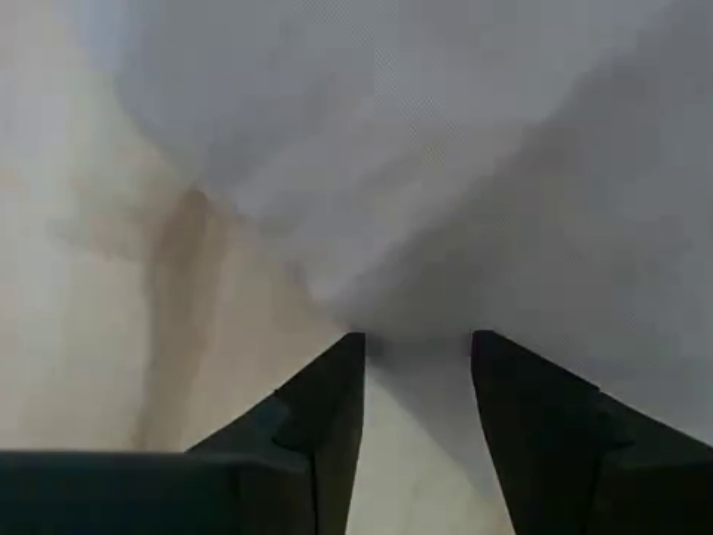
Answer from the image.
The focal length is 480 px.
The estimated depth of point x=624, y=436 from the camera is 6 cm.
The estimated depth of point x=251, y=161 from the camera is 12 cm.
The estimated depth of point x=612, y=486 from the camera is 5 cm.
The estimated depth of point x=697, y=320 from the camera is 10 cm.
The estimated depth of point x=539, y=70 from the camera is 10 cm.
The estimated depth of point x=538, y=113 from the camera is 10 cm.
